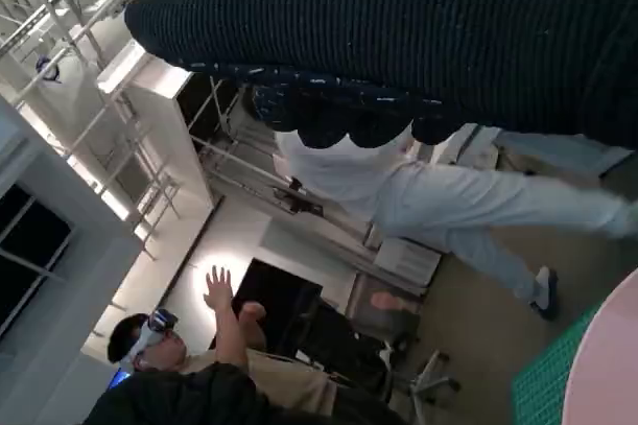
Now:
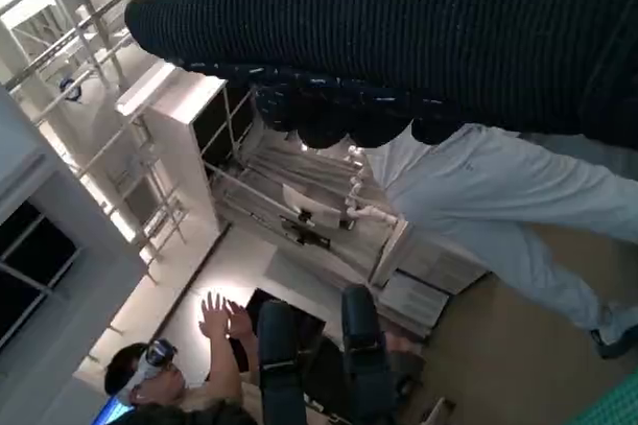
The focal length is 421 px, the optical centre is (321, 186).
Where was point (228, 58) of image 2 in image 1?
on the gripper
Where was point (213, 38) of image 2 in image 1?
on the gripper
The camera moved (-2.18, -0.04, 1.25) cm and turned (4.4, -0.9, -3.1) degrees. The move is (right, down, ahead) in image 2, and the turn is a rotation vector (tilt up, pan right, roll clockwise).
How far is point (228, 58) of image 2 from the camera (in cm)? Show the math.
In image 1: it moves with the camera, so can't triangulate
Estimated depth ≈ 9.3 cm
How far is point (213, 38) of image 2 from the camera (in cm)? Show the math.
In image 1: it moves with the camera, so can't triangulate
Estimated depth ≈ 9.1 cm
